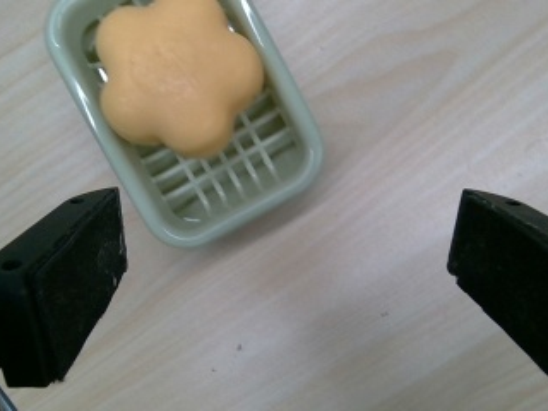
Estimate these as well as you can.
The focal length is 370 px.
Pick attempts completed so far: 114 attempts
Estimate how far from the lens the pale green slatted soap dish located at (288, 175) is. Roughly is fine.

0.16 meters.

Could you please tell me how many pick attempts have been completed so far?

114 attempts

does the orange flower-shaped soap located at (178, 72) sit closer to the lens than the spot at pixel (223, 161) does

yes

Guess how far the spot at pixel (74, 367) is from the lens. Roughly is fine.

0.20 meters or so.

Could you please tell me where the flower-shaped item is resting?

It is resting in the pale green dish.

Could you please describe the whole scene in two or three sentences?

A pale green dish with a grid-like bottom sits on a light wood-grain surface, holding an orange-yellow, flower-shaped item that looks like soap. Two black gripper fingers reach in from the left and right edges of the photo. The rest of the surface is mostly clear, apart from a few tiny dark specks.

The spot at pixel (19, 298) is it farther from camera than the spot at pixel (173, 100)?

no

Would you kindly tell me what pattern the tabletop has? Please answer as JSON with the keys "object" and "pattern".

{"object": "tabletop", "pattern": "wood grain"}

